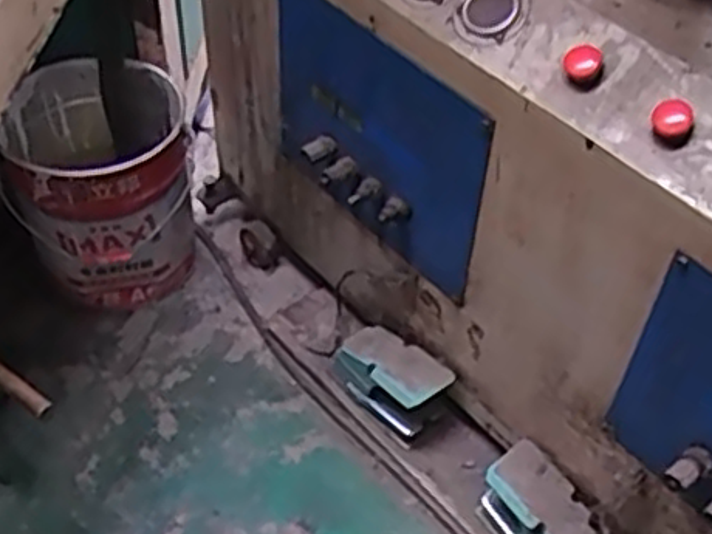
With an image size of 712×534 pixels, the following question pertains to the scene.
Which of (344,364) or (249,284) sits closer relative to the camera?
(344,364)

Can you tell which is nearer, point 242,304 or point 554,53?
point 554,53

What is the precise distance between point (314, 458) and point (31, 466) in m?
0.439

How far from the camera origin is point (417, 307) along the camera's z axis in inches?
55.78

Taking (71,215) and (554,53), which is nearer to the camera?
(554,53)

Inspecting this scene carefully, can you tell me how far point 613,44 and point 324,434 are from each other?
0.802m

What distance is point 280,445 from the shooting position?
1484 millimetres

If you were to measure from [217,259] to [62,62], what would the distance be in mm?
444

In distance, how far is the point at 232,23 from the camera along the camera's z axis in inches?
59.16

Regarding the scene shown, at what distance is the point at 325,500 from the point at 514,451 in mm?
311

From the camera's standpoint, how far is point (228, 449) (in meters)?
1.474

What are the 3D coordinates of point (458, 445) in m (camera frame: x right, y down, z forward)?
(0.167, 0.288, 1.484)

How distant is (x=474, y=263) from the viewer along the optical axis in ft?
4.062

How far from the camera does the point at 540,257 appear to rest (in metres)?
1.124

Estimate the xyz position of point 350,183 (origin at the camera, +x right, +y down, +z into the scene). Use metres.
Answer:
(-0.008, -0.125, 1.373)

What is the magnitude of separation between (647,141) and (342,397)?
0.758m

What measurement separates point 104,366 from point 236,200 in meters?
0.427

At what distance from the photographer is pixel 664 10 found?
100.5cm

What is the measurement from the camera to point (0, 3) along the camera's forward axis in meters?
0.960

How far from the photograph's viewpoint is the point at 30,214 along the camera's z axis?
1.529m

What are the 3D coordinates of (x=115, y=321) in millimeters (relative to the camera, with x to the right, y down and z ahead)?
(-429, 97, 1655)

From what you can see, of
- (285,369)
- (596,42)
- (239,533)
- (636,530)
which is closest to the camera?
(596,42)

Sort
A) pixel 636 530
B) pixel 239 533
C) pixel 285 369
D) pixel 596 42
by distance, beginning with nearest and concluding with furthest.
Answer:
pixel 596 42 < pixel 636 530 < pixel 239 533 < pixel 285 369
